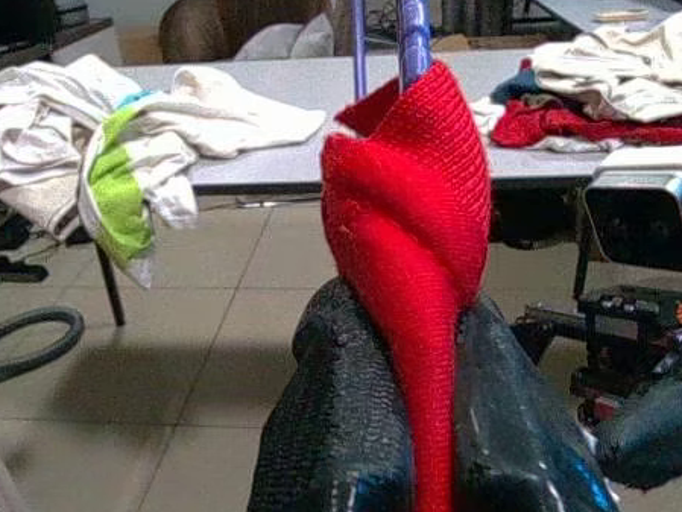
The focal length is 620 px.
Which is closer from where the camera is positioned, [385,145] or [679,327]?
[385,145]

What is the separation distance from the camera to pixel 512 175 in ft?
2.561

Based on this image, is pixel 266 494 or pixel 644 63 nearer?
pixel 266 494

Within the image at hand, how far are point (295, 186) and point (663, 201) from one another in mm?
607

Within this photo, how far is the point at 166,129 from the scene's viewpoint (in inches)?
33.80

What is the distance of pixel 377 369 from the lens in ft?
0.217

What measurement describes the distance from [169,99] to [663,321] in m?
0.764

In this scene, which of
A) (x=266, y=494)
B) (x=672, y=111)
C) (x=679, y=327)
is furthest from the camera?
(x=672, y=111)

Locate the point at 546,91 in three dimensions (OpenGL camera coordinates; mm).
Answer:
(310, 247, -913)

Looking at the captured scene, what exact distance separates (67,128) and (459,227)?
93.2cm

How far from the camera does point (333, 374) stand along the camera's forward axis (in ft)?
0.213

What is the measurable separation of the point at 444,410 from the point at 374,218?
0.078ft

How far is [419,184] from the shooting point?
0.239ft

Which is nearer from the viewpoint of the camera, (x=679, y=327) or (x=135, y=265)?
(x=679, y=327)

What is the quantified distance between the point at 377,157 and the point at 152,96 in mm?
856

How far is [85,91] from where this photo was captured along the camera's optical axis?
0.909m

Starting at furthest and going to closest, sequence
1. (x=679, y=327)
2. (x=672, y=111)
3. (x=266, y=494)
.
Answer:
1. (x=672, y=111)
2. (x=679, y=327)
3. (x=266, y=494)

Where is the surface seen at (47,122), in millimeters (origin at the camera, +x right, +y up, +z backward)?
(-419, 191, -878)

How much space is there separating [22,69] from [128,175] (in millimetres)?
290

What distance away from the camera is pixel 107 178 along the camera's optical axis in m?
0.798

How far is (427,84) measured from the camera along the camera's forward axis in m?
0.076

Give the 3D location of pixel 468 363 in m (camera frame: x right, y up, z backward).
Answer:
(0.014, -0.012, -0.067)

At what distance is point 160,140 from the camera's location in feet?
2.768
